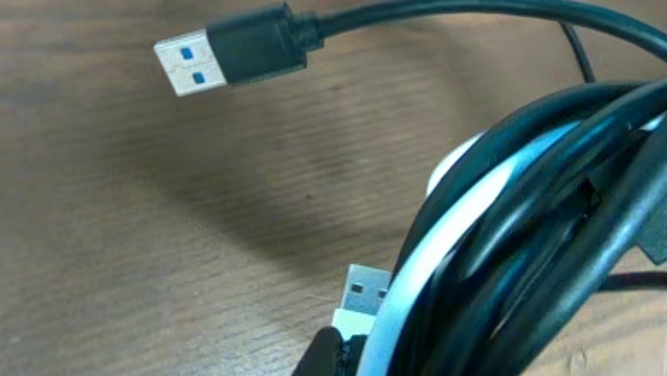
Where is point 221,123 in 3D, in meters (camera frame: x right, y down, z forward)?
(-0.047, -0.028, 0.243)

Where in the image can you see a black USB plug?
(224, 52)

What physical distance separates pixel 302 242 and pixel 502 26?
0.16m

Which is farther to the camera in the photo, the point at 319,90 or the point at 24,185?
the point at 319,90

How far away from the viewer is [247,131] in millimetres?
244

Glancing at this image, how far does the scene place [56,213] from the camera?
0.22 metres

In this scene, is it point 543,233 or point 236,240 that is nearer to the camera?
point 543,233

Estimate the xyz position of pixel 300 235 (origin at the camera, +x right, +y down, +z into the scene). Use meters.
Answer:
(-0.013, 0.020, 0.242)

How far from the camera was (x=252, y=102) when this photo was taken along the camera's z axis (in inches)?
9.75

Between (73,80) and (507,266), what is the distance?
0.21 meters

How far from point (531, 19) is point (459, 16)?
4.6 cm

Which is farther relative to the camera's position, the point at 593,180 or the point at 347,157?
the point at 347,157

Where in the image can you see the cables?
(614, 231)

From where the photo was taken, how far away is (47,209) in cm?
22.2

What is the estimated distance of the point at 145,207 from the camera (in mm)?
230

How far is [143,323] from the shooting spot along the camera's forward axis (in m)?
0.22

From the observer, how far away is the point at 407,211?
255mm

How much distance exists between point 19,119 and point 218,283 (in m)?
0.10

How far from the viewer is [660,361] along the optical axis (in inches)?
10.67
